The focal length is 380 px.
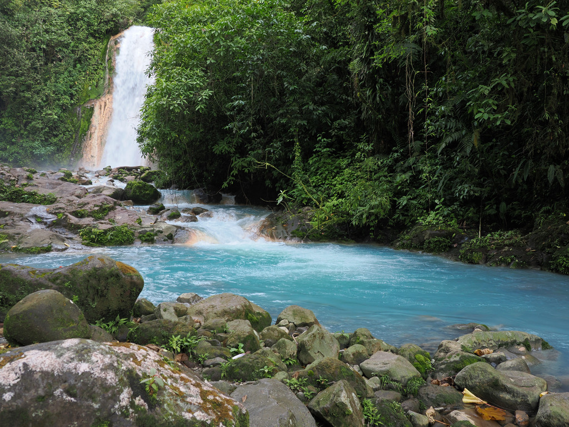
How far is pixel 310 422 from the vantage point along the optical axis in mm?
2135

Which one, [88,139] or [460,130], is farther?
[88,139]

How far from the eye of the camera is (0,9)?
2258 centimetres

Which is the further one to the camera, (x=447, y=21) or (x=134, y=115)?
(x=134, y=115)

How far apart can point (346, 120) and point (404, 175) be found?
2.88 metres

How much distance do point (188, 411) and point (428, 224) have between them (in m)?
8.33

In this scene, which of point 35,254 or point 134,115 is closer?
point 35,254

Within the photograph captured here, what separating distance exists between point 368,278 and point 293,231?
4122 millimetres

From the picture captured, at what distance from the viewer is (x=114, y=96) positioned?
78.2 feet

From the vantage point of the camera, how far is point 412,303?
5523mm

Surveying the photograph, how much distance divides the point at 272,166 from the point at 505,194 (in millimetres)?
6075

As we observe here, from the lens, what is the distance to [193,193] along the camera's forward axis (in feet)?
51.2

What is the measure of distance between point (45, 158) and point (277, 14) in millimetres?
19218

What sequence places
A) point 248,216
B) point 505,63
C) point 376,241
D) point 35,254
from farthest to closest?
point 248,216 > point 376,241 > point 35,254 > point 505,63

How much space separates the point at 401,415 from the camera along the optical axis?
2488mm

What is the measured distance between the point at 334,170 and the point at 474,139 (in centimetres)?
428

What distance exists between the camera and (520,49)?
251 inches

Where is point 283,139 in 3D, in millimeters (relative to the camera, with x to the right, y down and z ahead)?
(-27, -2403, 12367)

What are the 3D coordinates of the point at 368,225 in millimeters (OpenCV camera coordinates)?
(2239, 318, 10156)

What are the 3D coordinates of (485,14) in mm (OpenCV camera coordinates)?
(3076, -3043, 5832)

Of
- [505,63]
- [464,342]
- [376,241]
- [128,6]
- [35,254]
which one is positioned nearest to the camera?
[464,342]

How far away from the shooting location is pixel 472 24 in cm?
824

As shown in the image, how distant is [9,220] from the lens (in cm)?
914
